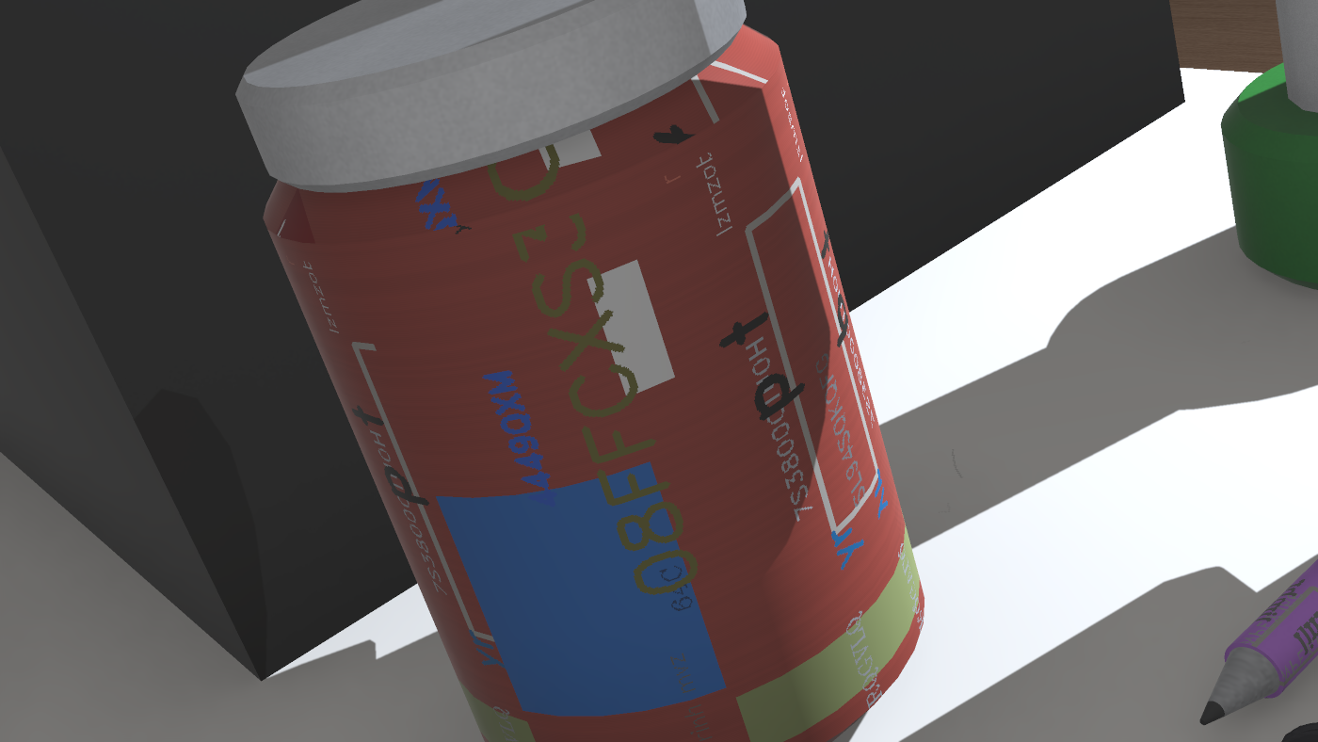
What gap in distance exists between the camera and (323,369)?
0.311 meters

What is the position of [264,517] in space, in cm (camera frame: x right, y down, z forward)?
(-7.7, 2.9, 31.0)

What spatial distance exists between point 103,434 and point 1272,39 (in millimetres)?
3349

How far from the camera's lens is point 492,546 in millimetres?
224

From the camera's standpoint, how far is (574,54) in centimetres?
19.7

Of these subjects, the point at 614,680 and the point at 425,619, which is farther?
the point at 425,619

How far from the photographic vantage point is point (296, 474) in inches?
12.28

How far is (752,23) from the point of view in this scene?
14.06 inches

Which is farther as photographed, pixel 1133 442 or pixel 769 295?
pixel 1133 442

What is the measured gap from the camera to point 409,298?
207 mm

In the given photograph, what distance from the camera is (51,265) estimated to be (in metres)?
0.283

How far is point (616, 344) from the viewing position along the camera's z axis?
0.208 m

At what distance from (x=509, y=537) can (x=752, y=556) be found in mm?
34

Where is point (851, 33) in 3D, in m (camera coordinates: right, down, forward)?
(0.045, -0.080, 0.375)

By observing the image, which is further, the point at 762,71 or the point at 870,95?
the point at 870,95

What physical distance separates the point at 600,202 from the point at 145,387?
12.8 cm

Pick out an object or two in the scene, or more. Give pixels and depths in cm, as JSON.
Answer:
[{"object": "jar", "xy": [595, 360], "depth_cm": 20.8}]

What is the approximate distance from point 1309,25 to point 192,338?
0.227 meters
